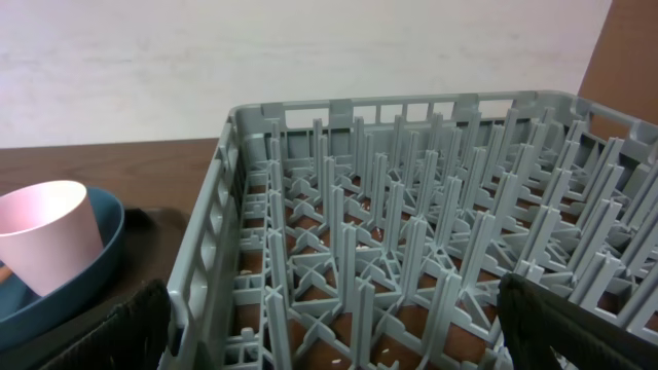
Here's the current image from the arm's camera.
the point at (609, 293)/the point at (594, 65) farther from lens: point at (594, 65)
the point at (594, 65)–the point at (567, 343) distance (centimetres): 68.6
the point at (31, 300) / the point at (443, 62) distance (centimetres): 61.0
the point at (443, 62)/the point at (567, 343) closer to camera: point at (567, 343)
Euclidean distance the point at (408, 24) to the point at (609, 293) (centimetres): 43.5
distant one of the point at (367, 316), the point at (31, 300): point at (31, 300)
